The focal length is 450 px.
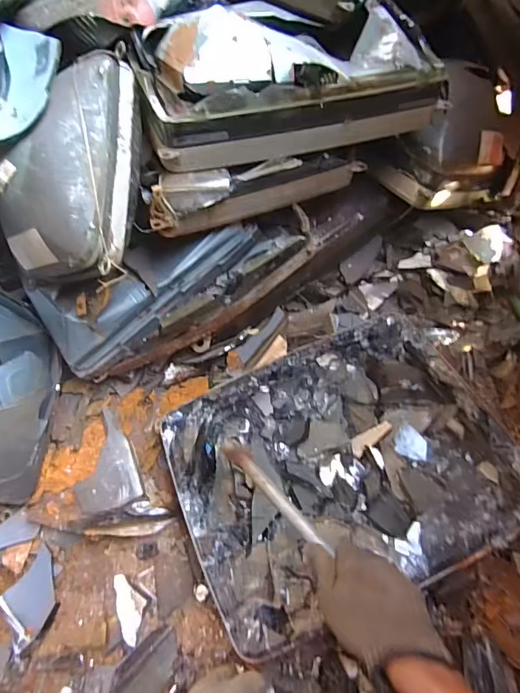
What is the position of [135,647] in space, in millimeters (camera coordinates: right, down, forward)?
(-166, 390, 597)

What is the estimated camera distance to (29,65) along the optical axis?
0.562 m

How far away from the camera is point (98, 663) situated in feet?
1.947

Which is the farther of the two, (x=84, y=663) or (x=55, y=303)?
(x=55, y=303)

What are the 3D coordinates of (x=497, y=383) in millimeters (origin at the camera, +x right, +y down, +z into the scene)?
(402, 59, 802)

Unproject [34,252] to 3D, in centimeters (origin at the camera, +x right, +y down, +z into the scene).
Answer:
(-32.9, -13.8, 61.5)

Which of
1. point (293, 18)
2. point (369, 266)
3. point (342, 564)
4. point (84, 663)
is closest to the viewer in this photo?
point (342, 564)

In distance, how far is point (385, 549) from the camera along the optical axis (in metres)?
0.586

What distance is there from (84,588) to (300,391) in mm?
441

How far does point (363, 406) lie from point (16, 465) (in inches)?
21.26

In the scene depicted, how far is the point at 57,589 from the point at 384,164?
33.47 inches

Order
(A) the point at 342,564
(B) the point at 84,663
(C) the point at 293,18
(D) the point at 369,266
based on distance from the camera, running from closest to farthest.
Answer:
(A) the point at 342,564 → (B) the point at 84,663 → (C) the point at 293,18 → (D) the point at 369,266

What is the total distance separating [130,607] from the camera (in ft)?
2.045

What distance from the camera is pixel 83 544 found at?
0.671m

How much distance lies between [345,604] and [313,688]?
18.6cm

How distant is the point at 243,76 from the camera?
1.830ft

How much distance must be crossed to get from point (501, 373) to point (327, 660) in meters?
0.519

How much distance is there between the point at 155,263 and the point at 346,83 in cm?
38.7

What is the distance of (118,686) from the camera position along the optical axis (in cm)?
56.9

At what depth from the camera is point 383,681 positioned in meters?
0.421

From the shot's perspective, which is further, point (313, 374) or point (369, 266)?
point (369, 266)

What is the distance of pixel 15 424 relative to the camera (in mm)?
625
